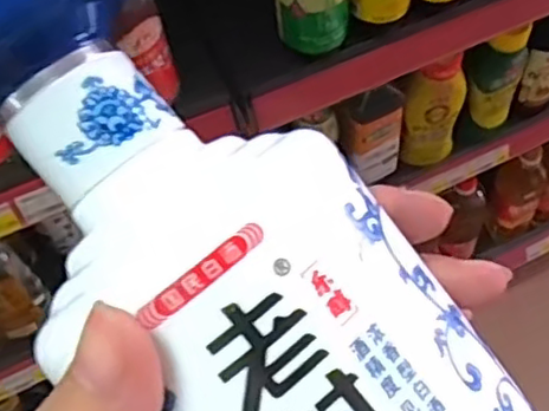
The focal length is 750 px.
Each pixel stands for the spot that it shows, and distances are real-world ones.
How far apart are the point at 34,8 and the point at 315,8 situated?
0.47 metres

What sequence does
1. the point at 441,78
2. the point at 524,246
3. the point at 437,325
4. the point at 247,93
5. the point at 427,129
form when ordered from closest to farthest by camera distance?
1. the point at 437,325
2. the point at 247,93
3. the point at 441,78
4. the point at 427,129
5. the point at 524,246

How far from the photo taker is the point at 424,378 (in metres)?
0.16

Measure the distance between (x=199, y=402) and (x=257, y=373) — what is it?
0.041 ft

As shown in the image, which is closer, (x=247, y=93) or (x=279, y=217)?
(x=279, y=217)

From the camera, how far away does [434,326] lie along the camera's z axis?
0.17 meters

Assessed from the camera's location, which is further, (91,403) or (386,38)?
(386,38)

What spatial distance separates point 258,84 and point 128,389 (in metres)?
0.56

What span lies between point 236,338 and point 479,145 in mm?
897

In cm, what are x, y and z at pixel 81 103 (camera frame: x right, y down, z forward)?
(-4.1, -2.2, 16.9)

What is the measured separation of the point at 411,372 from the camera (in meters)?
0.16

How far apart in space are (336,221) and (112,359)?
53mm

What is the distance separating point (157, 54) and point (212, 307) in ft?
1.60

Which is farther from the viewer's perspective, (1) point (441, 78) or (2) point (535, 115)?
(2) point (535, 115)

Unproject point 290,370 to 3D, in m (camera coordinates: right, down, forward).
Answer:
(0.004, 0.033, 0.157)

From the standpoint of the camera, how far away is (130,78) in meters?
0.18

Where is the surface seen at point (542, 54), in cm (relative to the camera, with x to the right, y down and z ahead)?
(33.3, -18.8, 88.9)

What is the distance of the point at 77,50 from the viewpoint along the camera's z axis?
7.07 inches

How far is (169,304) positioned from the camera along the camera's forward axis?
0.15m

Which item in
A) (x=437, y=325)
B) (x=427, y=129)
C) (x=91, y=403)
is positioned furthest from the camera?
(x=427, y=129)

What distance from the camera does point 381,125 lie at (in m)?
0.85

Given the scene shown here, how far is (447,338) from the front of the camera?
0.17 meters

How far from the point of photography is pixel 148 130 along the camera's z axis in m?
0.17
